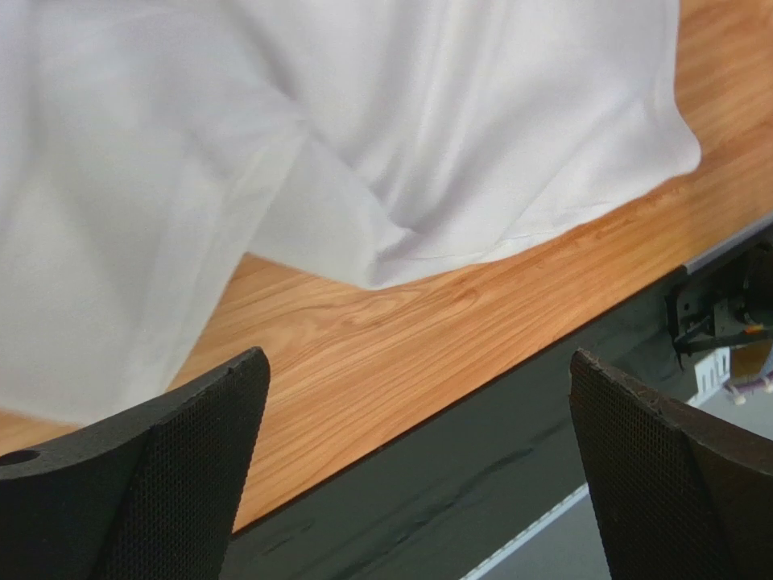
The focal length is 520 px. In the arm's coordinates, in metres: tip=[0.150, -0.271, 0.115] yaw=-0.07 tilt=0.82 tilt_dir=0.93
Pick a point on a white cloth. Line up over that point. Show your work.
White cloth: pixel (378, 139)
Spot straight below the gripper: (299, 290)
Gap right in the image ≈ 0.040 m
Gap up in the image ≈ 0.070 m
Image right, in the arm's axes = (cos(yaw), sin(yaw)) = (cos(-0.07), sin(-0.07)) = (0.998, -0.070)
Image up, in the arm's axes = (-sin(yaw), cos(yaw)) = (0.070, 0.998)
Move = gap right × image right + gap up × image up = 0.040 × (0.998, -0.070) + 0.070 × (0.070, 0.998) = (0.045, 0.067) m
Target = tip + move = (0.150, -0.271) + (0.045, 0.067) = (0.195, -0.204) m
Length of the move = √(0.045² + 0.067²) = 0.081 m
Lined up already (within 0.02 m)? 0.081 ≥ 0.02, so no
